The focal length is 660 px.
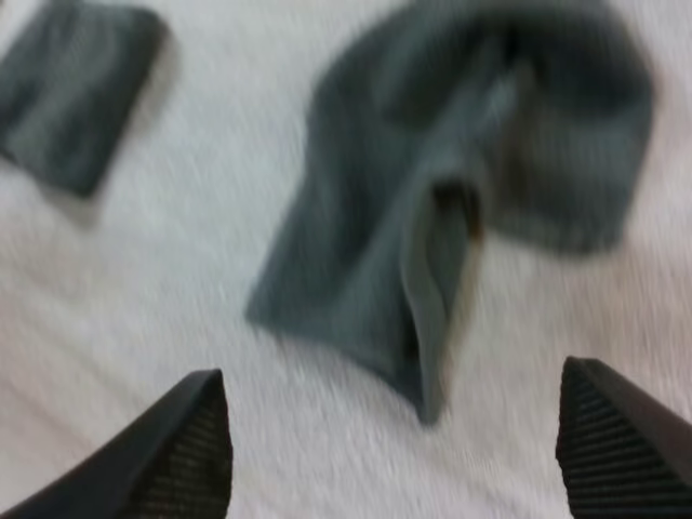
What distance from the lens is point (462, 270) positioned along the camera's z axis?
36.4 centimetres

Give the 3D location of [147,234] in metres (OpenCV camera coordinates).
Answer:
(-0.146, -0.025, 0.468)

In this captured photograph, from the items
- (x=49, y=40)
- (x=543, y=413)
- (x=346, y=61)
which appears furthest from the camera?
(x=49, y=40)

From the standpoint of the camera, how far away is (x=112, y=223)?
0.48 m

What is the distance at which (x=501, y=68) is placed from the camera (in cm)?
37.6

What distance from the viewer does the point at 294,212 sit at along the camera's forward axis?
1.371ft

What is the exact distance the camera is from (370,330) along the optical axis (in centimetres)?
37.5

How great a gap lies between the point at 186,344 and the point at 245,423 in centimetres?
7.0

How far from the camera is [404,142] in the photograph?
0.39 metres

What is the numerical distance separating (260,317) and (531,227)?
6.84 inches

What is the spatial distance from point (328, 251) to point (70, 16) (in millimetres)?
294

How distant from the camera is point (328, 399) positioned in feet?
1.26

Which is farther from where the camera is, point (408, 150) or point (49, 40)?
point (49, 40)

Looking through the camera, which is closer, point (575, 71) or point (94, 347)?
point (575, 71)

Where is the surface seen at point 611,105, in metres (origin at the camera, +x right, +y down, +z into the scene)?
(0.134, -0.086, 0.347)

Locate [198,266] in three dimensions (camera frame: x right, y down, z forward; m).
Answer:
(-0.104, -0.002, 0.443)

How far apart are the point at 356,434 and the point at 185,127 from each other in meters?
0.25

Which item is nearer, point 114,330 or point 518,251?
point 518,251

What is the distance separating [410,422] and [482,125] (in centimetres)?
17.1

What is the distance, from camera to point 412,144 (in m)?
0.39

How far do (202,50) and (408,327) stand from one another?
26.3 cm

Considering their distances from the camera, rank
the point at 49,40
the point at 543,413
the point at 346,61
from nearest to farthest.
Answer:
the point at 543,413
the point at 346,61
the point at 49,40

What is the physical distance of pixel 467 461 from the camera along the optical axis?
34.3cm
